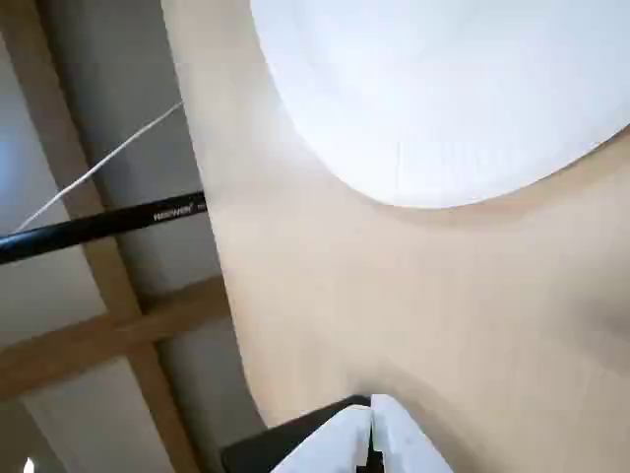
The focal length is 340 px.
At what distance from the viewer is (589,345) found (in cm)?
9.9

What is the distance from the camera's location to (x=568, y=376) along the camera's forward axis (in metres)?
0.107

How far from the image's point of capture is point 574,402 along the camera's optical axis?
108 mm

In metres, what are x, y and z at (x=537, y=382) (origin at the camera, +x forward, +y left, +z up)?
(0.116, -0.085, -0.042)

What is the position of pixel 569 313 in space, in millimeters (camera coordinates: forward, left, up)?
(101, -83, -16)

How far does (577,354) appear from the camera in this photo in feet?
0.337

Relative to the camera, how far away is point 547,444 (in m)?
0.121

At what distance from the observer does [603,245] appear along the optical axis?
0.088 meters

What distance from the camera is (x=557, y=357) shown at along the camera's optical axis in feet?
0.354

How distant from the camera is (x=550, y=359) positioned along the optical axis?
0.110 meters

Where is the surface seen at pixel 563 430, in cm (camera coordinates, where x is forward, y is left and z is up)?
(11.4, -9.3, -5.8)

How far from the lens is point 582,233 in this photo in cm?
9.1

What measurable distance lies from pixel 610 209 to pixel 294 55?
131 millimetres
